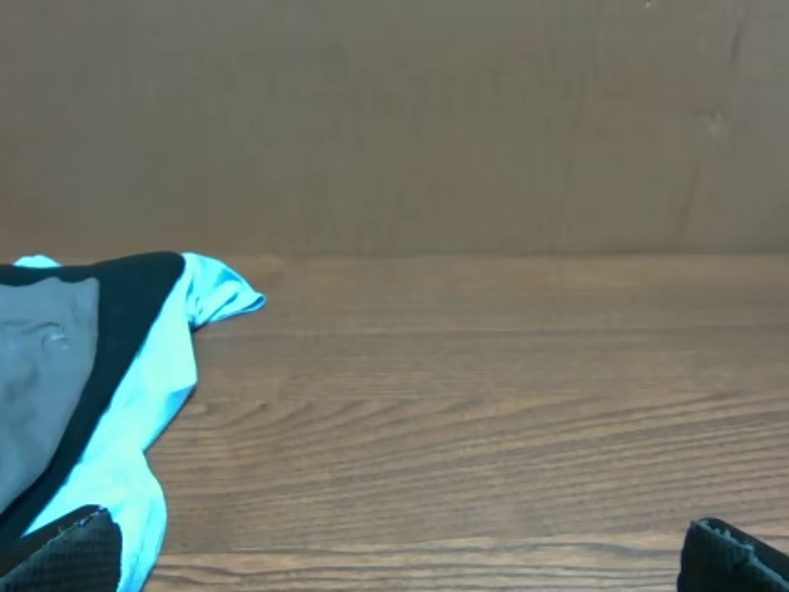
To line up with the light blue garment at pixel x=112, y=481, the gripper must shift left.
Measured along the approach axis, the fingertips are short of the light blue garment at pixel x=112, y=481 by 0.178 m.
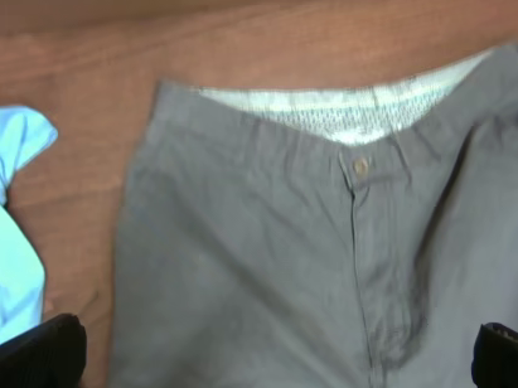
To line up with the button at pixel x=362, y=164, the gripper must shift right.
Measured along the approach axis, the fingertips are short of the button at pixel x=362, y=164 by 0.319 m.
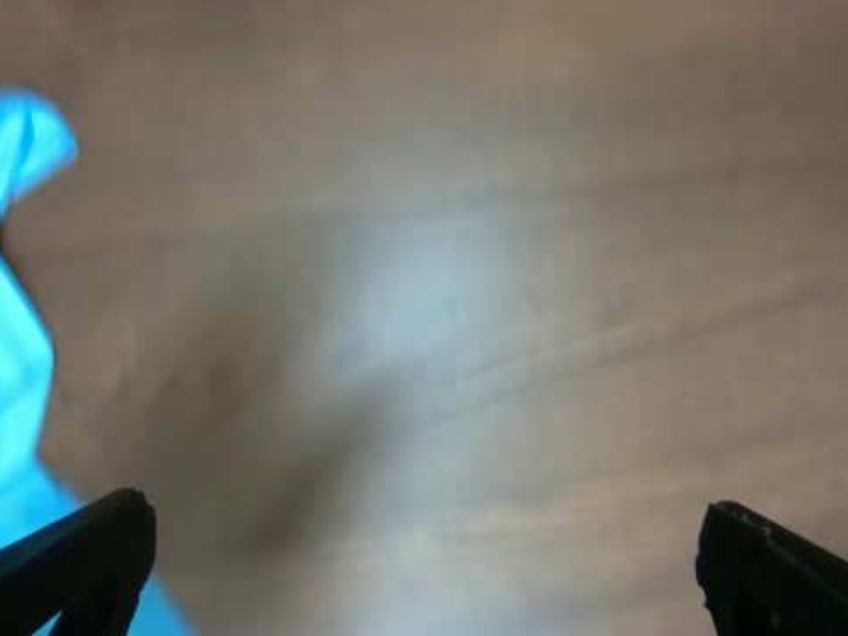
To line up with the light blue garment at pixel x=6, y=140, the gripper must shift left.
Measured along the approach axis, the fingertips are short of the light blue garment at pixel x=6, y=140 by 0.279 m.
